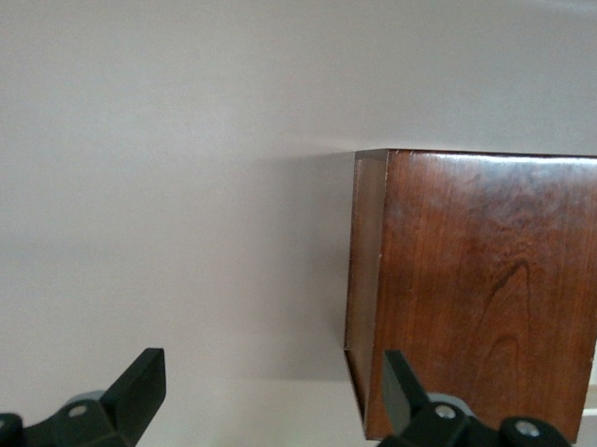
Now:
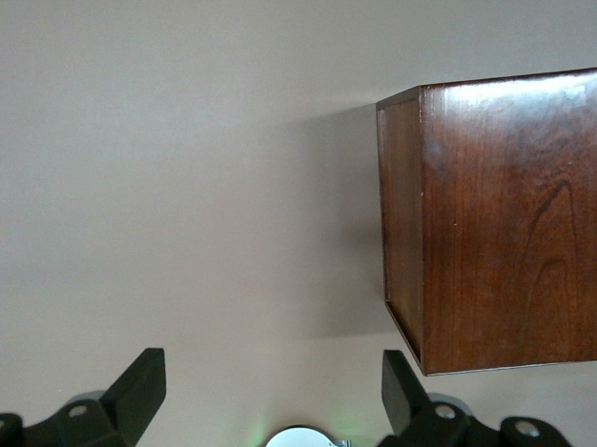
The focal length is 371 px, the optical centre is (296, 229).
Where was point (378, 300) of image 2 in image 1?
[336, 347]
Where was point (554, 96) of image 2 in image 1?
[519, 177]
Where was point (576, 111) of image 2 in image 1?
[539, 194]
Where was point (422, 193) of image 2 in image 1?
[381, 255]
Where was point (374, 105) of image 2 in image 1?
[353, 153]
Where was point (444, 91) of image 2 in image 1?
[412, 158]
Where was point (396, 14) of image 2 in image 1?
[384, 69]
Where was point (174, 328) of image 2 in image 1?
[126, 350]
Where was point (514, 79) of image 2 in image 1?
[482, 155]
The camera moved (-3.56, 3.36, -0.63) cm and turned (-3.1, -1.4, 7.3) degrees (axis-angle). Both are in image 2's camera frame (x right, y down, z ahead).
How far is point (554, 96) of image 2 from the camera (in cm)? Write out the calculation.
In image 1: (519, 177)
Lens distortion: small
With the camera's turn undone = (519, 177) rotated by (3.1, 1.4, -7.3) degrees = (524, 126)
Disparity in x = 524 - 554 = -30 px
Pixels from centre = 524 - 296 = 228 px
Depth = (focal length × move right - pixels from centre × move ahead) / disparity = (371 × (-3.56) - 228 × (-0.63)) / (-30) = (-1320.76 - (-143.64)) / (-30) = -1177.12 / (-30) = 39.2 cm
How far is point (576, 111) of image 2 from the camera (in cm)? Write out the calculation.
In image 1: (539, 194)
Lens distortion: small
With the camera's turn undone = (539, 194) rotated by (3.1, 1.4, -7.3) degrees = (546, 141)
Disparity in x = 546 - 576 = -30 px
Pixels from centre = 546 - 296 = 250 px
Depth = (focal length × move right - pixels from centre × move ahead) / disparity = (371 × (-3.56) - 250 × (-0.63)) / (-30) = (-1320.76 - (-157.5)) / (-30) = -1163.26 / (-30) = 38.8 cm
